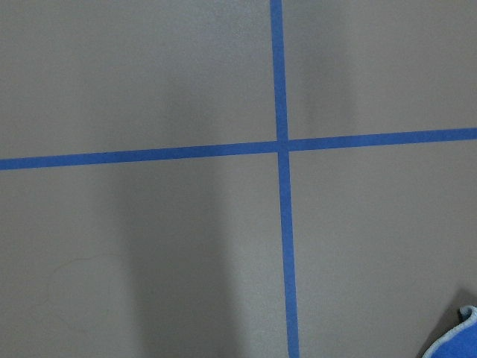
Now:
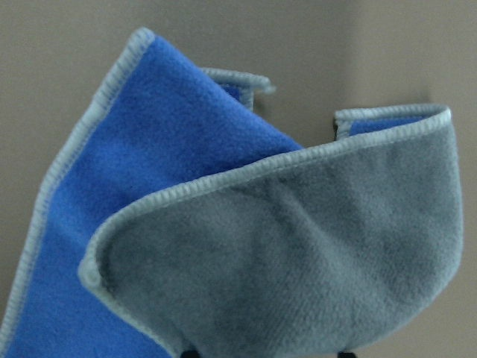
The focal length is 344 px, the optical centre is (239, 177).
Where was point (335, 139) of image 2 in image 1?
out of view
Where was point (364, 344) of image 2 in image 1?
out of view
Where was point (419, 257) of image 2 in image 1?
out of view
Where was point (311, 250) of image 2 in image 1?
out of view
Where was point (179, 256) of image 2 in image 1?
out of view
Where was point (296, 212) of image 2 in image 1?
out of view
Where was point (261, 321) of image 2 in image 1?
out of view
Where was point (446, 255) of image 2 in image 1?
out of view
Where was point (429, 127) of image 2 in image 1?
out of view
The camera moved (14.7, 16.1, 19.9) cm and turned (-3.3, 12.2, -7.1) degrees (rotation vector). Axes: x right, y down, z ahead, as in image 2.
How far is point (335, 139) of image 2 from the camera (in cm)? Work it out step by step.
Same point in image 1: out of view, so can't triangulate
Depth: about 16.1 cm
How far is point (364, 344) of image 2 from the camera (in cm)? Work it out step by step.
Same point in image 1: out of view, so can't triangulate
Depth: about 14.1 cm
